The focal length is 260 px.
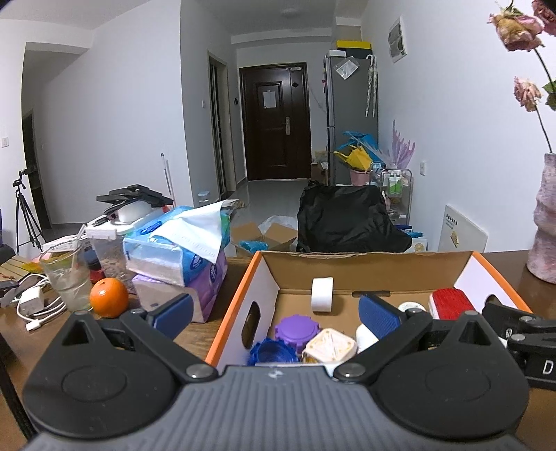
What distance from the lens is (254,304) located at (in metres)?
0.29

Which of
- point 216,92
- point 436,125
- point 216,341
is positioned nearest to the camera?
point 216,341

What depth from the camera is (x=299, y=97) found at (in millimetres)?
4037

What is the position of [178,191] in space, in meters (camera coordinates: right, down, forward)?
(-1.032, -0.422, 2.571)

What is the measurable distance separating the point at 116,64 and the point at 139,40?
383 millimetres

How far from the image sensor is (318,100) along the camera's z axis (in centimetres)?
401.8

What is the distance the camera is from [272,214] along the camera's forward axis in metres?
2.96

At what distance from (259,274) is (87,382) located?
0.938ft

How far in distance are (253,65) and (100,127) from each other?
2814 millimetres

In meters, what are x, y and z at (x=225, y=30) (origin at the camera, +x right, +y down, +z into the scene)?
(-0.825, -3.207, 3.152)

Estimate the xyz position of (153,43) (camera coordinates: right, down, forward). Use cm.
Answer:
(-129.3, -197.6, 195.6)

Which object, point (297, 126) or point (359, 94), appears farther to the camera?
point (297, 126)

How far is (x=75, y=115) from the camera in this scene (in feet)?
7.52

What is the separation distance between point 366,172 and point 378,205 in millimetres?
1027

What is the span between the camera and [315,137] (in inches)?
168.89

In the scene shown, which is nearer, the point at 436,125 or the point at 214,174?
the point at 436,125

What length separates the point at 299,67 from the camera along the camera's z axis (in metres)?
3.81

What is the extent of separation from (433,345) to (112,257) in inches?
16.78

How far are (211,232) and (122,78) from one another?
115.18 inches

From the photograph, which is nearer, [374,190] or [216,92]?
[374,190]

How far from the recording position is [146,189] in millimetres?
352

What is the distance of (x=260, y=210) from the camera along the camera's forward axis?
10.131ft

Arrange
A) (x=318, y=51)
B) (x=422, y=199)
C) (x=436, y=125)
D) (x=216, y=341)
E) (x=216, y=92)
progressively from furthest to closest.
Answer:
(x=318, y=51), (x=216, y=92), (x=422, y=199), (x=436, y=125), (x=216, y=341)
